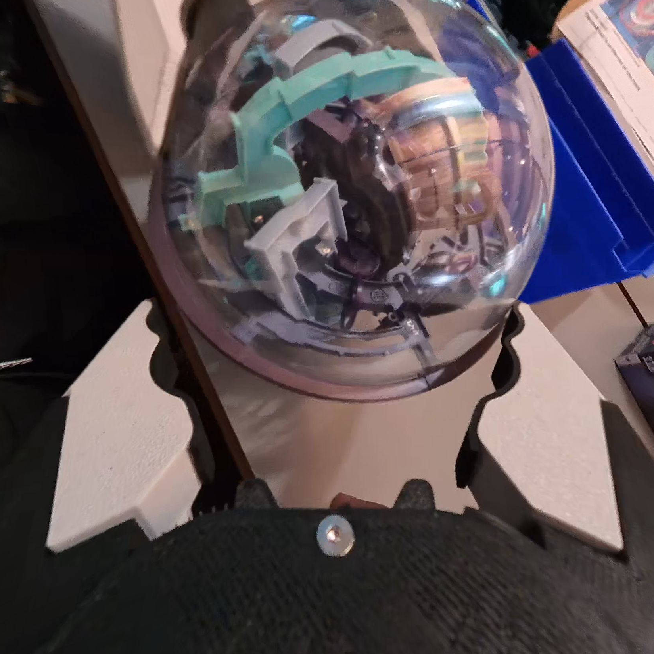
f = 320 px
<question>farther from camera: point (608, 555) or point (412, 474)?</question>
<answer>Point (412, 474) is deeper.</answer>
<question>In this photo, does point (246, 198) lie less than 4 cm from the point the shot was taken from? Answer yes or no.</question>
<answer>no</answer>
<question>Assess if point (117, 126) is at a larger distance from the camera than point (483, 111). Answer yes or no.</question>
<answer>yes</answer>
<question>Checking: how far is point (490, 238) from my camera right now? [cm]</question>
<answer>I'd estimate 10.1 cm.</answer>
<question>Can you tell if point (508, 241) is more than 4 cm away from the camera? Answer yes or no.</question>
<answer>yes</answer>
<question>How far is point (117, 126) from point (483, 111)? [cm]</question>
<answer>Just about 21.0 cm.</answer>
